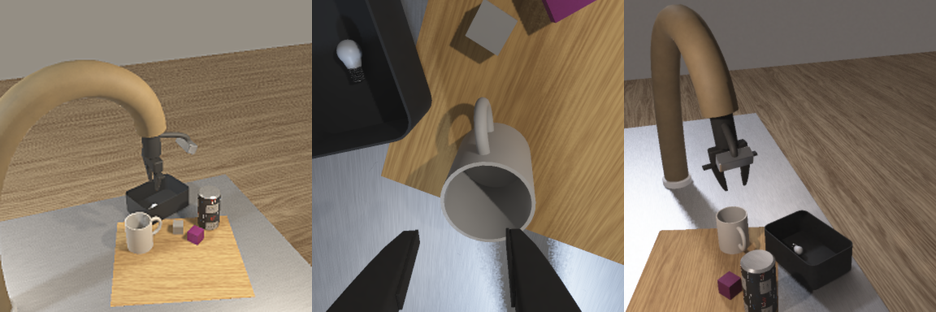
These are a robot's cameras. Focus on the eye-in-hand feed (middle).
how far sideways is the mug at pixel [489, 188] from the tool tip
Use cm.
right: 1.3 cm
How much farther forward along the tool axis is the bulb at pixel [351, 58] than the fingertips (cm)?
17.7 cm
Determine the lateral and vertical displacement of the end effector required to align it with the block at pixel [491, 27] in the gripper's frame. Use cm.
right: 1.5 cm and up: 6.8 cm
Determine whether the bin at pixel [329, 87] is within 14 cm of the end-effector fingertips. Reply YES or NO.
NO
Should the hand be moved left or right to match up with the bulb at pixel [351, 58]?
left
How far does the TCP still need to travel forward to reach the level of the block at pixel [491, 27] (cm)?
15.8 cm
